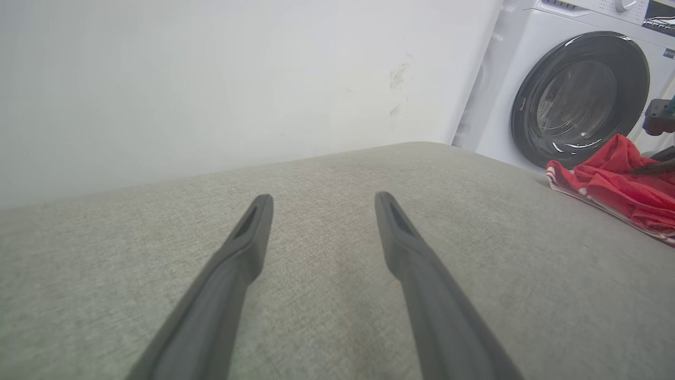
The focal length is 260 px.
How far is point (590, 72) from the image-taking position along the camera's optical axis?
0.851m

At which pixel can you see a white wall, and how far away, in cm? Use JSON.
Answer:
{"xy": [211, 79], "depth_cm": 38.2}

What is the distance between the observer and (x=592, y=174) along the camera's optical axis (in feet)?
1.206

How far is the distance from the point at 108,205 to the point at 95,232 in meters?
0.041

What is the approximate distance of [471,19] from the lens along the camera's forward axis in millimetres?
795

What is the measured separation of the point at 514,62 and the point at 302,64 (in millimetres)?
818

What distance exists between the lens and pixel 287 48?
1.461ft

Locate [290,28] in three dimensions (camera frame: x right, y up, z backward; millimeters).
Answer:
(-79, 256, -435)

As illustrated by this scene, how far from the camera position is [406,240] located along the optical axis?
80 millimetres

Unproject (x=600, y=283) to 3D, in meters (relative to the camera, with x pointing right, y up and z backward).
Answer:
(0.193, -0.076, -0.180)

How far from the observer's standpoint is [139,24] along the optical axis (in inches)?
11.87

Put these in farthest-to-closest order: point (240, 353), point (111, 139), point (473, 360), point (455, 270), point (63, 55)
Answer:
point (111, 139) → point (63, 55) → point (455, 270) → point (240, 353) → point (473, 360)

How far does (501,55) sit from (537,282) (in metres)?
1.008

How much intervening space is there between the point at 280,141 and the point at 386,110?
1.094ft

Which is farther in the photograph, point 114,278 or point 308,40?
point 308,40

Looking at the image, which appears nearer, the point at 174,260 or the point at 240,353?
the point at 240,353

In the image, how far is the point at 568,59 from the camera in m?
0.840

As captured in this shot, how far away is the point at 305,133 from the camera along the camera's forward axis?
0.545m
